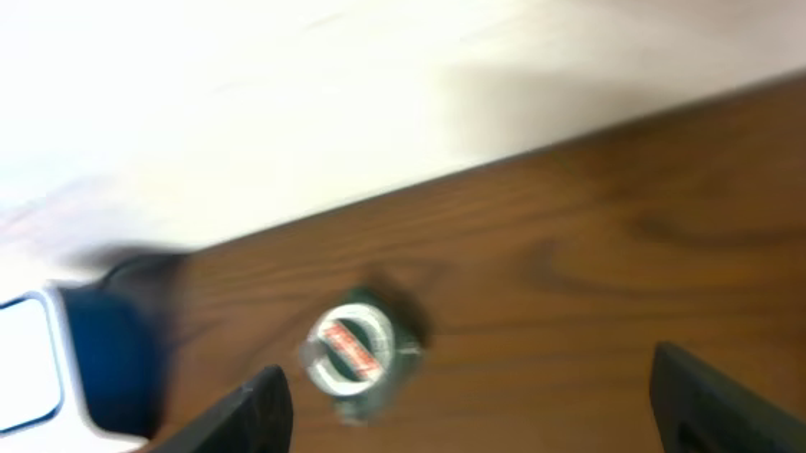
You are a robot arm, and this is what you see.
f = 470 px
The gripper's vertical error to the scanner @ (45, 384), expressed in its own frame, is 5.8 inches down.
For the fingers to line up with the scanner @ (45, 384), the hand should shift 10.4 inches left.
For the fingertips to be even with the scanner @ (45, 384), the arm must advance 6.0 inches.
